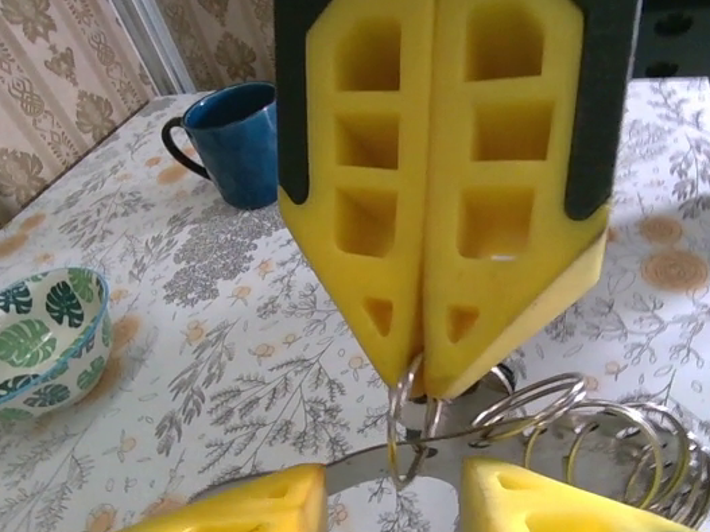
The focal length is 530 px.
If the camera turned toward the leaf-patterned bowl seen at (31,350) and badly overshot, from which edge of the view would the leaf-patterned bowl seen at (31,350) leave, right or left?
right
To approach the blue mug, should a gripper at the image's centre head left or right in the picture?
left
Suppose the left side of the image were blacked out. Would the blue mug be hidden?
yes
